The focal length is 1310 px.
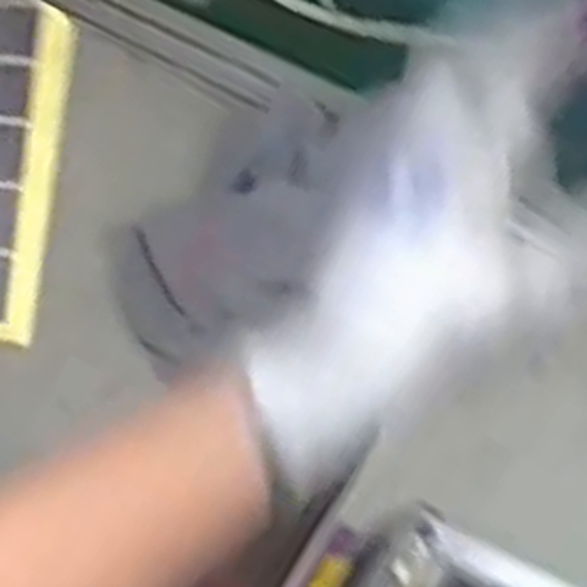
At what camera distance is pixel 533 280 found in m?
0.429

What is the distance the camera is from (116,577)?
0.401 meters

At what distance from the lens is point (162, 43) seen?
1.006m

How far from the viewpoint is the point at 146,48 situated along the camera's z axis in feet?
3.277

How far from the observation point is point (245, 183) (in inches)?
33.72

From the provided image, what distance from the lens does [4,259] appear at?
0.857 metres
